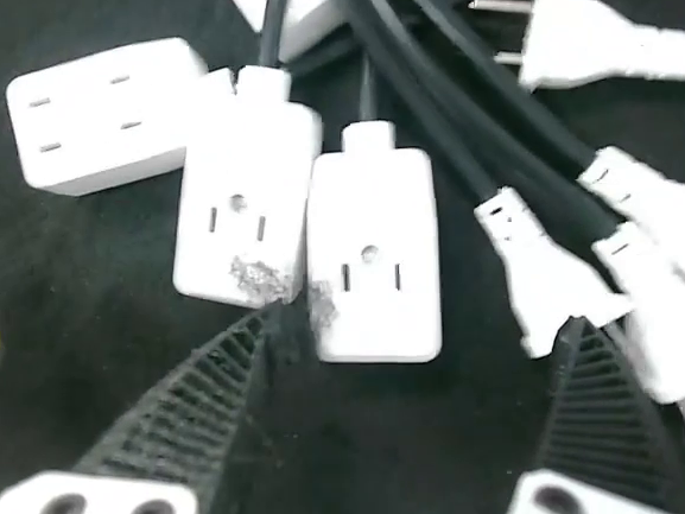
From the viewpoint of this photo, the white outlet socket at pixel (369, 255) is 12.3 centimetres away.
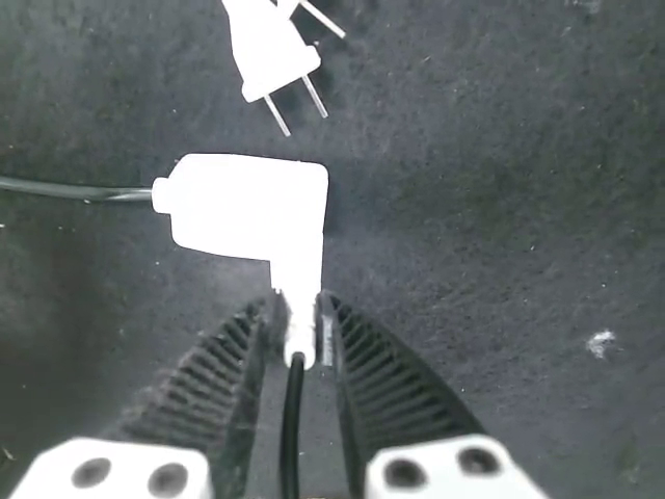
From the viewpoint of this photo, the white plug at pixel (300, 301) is 14.2 centimetres away.
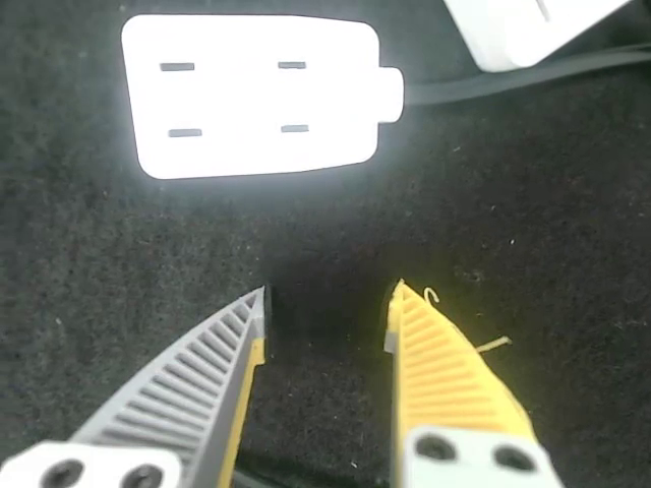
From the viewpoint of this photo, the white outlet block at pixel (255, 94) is 8.8 centimetres away.
